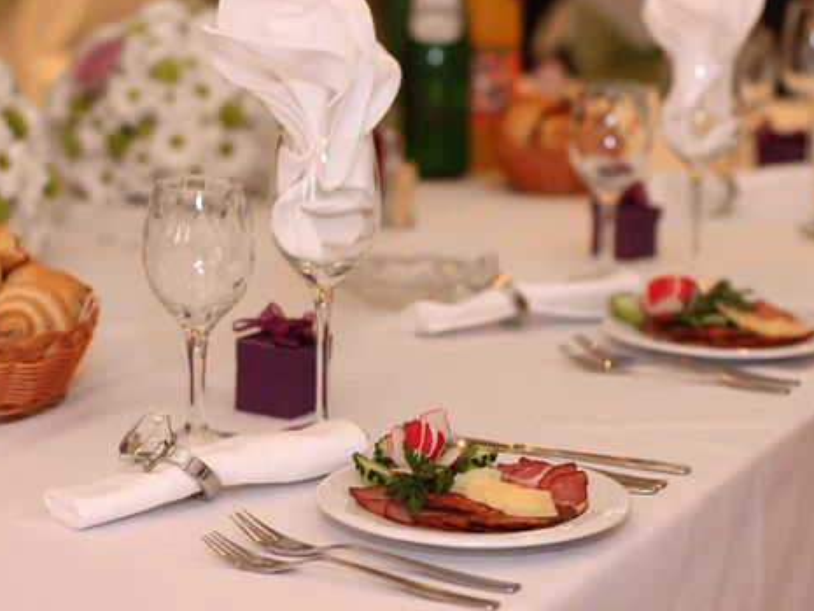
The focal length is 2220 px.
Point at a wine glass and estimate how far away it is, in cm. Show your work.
Position in the image: (324, 224)
Opposite edges: (321, 421), (328, 144)
Size in the image = sqrt((328 - 321)^2 + (421 - 144)^2) = 277 px
Real size ≈ 20.5 cm
Distance from the camera = focal length * real size / size in the image = 2220 * 20.5 / 277 = 164.3 cm
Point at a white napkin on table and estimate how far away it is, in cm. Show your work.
Position in the image: (221, 461)
Opposite edges: (49, 513), (364, 436)
Size in the image = sqrt((364 - 49)^2 + (513 - 436)^2) = 324 px
Real size ≈ 22.3 cm
Distance from the camera = focal length * real size / size in the image = 2220 * 22.3 / 324 = 152.8 cm
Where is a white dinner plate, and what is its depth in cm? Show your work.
Position in the image: (589, 524)
Opposite edges: (319, 506), (624, 517)
Size in the image = sqrt((624 - 319)^2 + (517 - 506)^2) = 305 px
Real size ≈ 20.0 cm
Distance from the camera = focal length * real size / size in the image = 2220 * 20.0 / 305 = 145.6 cm
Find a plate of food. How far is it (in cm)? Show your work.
Position in the image: (468, 494)
Opposite edges: (324, 480), (629, 508)
Size in the image = sqrt((629 - 324)^2 + (508 - 480)^2) = 306 px
Real size ≈ 20.0 cm
Distance from the camera = focal length * real size / size in the image = 2220 * 20.0 / 306 = 145.1 cm
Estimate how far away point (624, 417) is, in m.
1.755
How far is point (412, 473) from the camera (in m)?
1.468
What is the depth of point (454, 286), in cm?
215.5
